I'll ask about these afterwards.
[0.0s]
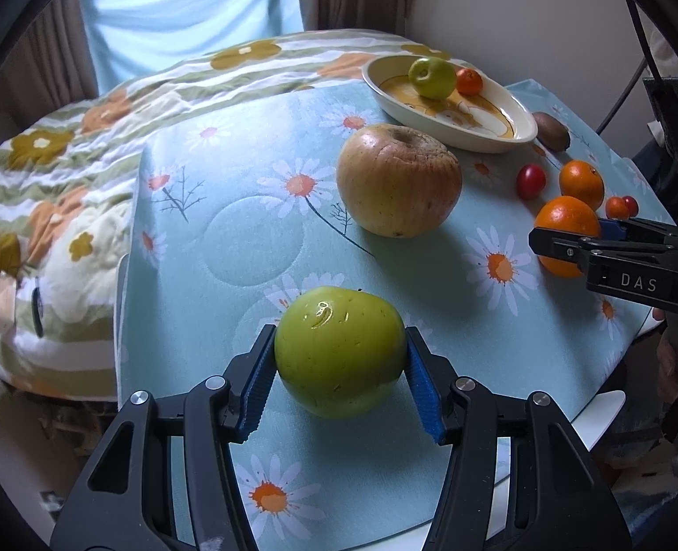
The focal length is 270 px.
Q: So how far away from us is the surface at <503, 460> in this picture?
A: 10.6 cm
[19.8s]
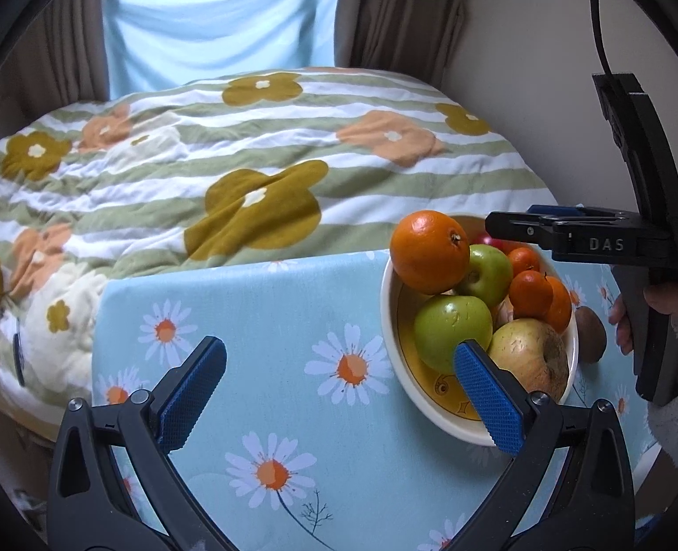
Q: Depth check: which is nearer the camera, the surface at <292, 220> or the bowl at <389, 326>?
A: The bowl at <389, 326>
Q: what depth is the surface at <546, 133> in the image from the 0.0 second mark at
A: 22.7 cm
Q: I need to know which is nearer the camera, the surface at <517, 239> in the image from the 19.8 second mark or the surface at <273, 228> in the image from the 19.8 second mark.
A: The surface at <517, 239> in the image from the 19.8 second mark
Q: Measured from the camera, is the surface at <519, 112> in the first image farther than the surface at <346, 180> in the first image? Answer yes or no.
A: Yes
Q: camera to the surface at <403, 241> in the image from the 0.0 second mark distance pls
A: 17.1 cm
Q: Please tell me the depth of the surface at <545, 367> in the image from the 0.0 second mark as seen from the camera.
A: 13.3 cm
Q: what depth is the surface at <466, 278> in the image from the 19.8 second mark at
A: 18.5 cm
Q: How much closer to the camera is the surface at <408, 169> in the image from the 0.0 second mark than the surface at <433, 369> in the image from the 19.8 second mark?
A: 4.7 cm
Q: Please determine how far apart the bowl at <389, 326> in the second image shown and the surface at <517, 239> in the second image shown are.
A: 10.8 cm
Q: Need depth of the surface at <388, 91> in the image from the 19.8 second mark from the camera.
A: 79.5 cm
